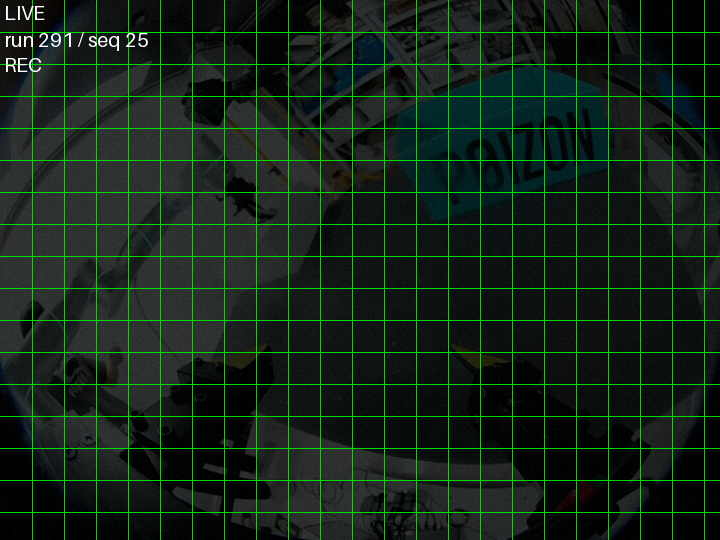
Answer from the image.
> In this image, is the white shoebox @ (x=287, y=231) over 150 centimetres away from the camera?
No
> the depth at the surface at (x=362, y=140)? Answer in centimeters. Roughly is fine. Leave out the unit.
247
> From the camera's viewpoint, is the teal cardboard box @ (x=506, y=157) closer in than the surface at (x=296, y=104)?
Yes
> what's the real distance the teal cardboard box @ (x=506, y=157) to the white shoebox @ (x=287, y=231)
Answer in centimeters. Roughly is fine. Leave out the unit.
56
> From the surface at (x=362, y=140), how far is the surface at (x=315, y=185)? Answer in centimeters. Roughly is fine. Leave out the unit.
76
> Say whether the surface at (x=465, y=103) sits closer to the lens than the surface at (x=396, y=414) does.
No
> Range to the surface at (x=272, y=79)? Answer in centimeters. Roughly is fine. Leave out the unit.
152
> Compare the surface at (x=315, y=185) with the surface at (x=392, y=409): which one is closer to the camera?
surface at (x=392, y=409)
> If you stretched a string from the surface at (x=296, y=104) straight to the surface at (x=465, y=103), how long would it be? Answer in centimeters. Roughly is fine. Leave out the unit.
204
